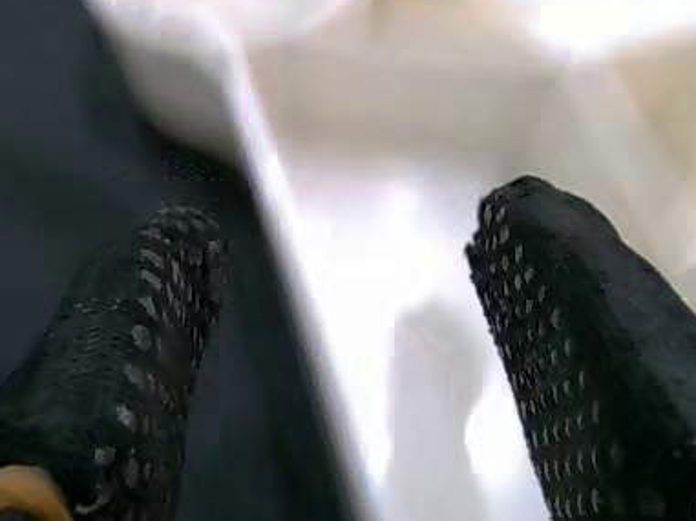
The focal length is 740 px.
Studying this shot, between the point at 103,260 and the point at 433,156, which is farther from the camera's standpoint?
the point at 433,156

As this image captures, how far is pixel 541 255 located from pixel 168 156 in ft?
0.31

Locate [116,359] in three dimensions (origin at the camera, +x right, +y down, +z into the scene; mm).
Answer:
(-20, 8, 63)

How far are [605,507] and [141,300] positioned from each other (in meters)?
0.04

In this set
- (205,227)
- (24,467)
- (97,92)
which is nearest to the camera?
(24,467)

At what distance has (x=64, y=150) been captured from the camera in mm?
153

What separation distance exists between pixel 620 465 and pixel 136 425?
1.59 inches

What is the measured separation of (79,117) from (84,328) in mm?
105

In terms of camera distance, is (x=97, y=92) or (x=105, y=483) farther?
(x=97, y=92)

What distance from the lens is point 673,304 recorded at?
0.07 m

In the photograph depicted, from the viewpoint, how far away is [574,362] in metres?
0.07

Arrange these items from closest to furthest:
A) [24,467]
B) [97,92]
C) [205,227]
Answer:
[24,467]
[205,227]
[97,92]

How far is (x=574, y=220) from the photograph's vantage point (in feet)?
0.26

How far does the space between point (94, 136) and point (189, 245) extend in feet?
0.27

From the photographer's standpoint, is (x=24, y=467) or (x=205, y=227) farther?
(x=205, y=227)

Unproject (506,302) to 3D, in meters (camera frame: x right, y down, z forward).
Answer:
(0.020, 0.005, 0.097)

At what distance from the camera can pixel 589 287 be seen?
0.07 metres

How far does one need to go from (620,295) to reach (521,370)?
22mm

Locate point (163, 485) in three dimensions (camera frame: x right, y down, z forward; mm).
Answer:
(-17, 20, 67)

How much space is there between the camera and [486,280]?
3.82 inches

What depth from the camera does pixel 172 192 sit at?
150 mm

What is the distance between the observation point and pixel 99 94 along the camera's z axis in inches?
6.20

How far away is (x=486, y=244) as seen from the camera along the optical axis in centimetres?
9.2
